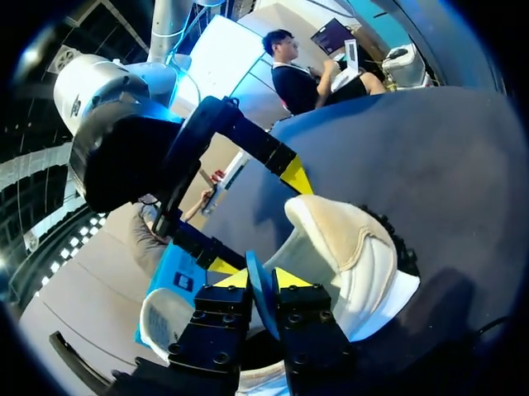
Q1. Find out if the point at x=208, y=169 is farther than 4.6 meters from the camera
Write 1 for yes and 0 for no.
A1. 0

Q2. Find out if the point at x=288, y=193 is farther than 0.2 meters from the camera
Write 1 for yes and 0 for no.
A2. 1

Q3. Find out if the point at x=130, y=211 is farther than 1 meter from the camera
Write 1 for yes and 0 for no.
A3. 1

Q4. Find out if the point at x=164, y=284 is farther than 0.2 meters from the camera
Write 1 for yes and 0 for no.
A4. 1

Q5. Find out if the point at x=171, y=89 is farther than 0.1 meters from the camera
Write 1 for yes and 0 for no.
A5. 1

